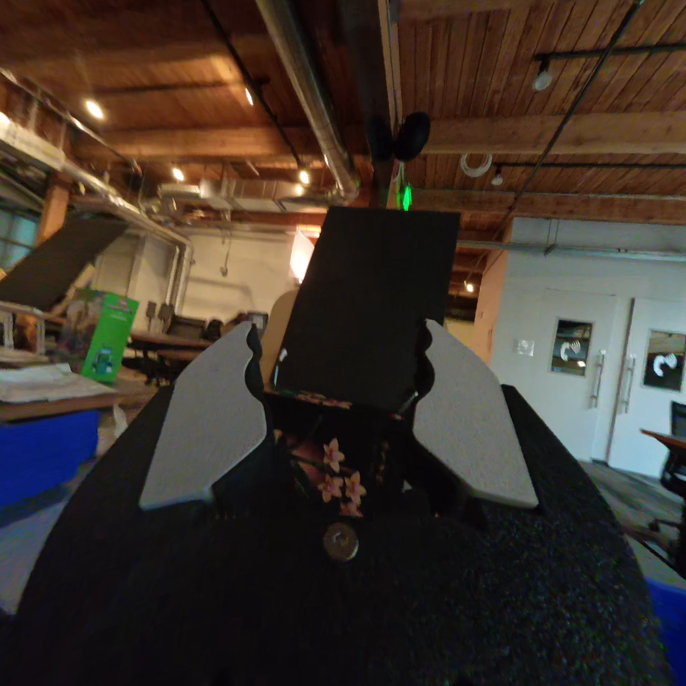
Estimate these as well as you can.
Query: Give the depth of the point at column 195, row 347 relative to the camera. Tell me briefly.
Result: Approximately 2.73 metres.
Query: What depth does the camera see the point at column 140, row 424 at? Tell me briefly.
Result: Roughly 0.08 metres.
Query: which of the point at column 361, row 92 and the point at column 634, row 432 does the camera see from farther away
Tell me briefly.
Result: The point at column 634, row 432 is the farther one.
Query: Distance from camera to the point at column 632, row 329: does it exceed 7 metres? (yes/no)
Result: No
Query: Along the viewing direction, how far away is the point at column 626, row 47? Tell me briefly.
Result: Estimated at 2.11 metres.
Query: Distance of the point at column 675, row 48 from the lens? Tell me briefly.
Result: Around 2.01 metres.
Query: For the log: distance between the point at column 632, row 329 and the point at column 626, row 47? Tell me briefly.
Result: About 3.36 metres, straight-line.
